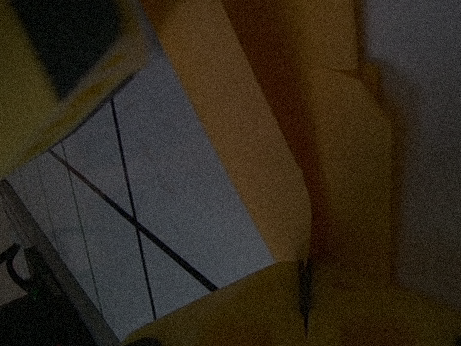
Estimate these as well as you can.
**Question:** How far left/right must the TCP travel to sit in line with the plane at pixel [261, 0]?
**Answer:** Probably 8 mm to the left.

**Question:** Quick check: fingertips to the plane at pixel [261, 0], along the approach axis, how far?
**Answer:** Around 11 mm to go.

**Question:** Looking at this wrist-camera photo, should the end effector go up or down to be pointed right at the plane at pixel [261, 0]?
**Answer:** Shift up, then it points at the plane at pixel [261, 0].

